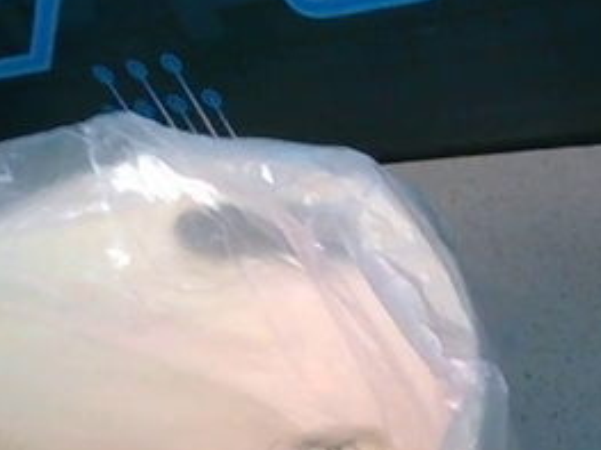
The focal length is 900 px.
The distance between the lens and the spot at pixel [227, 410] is 390 mm.
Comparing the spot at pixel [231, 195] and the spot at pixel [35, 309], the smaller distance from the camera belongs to the spot at pixel [231, 195].
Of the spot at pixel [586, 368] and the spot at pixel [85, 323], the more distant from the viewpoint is the spot at pixel [586, 368].
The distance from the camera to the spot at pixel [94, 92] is 843 mm.
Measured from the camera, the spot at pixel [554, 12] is 623 mm away.
